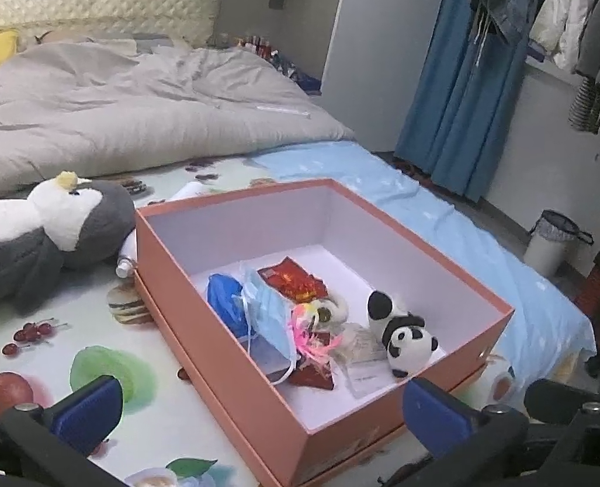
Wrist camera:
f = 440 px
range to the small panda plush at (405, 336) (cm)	46.8
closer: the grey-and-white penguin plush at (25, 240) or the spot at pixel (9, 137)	grey-and-white penguin plush at (25, 240)
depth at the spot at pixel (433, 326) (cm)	55.4
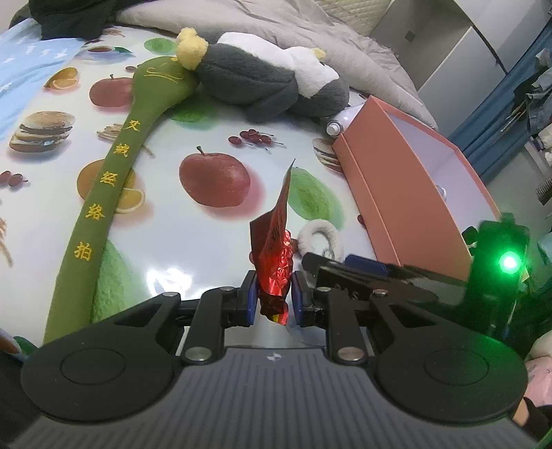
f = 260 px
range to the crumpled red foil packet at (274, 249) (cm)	14.7
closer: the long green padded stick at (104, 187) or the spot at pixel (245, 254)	long green padded stick at (104, 187)
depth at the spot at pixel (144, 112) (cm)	25.4
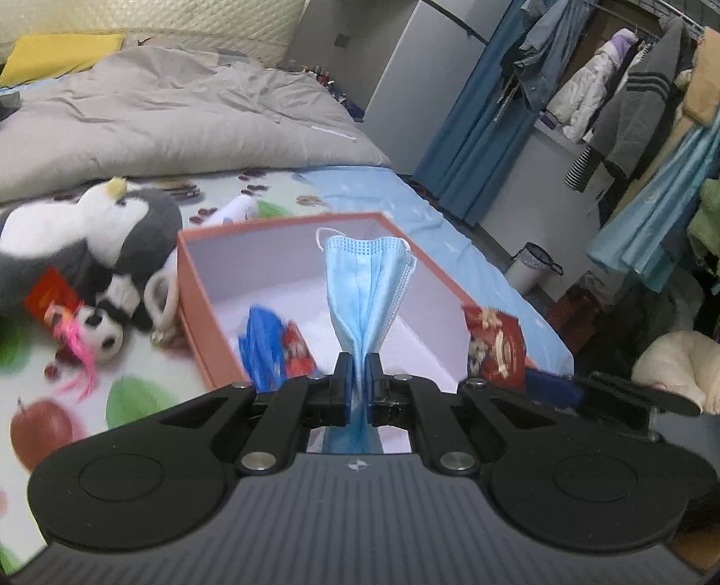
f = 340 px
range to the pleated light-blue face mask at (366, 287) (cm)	18.0
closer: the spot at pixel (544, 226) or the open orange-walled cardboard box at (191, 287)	open orange-walled cardboard box at (191, 287)
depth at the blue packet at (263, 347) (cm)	32.6
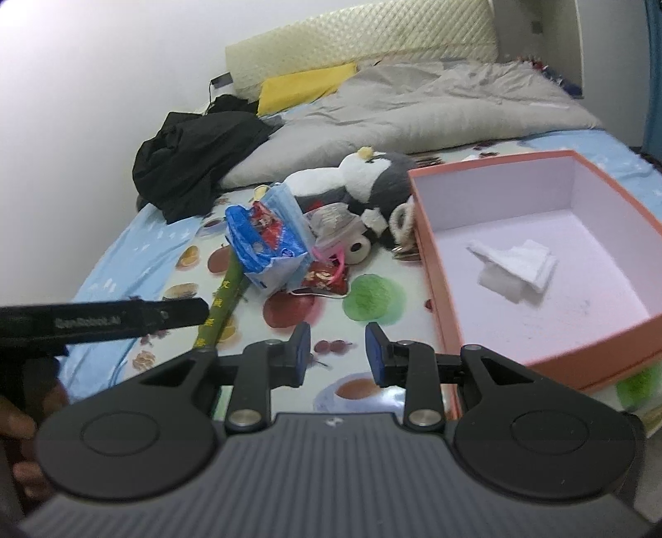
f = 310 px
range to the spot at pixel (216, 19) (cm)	158.1
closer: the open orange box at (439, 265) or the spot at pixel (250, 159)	open orange box at (439, 265)
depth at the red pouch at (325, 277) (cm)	44.8
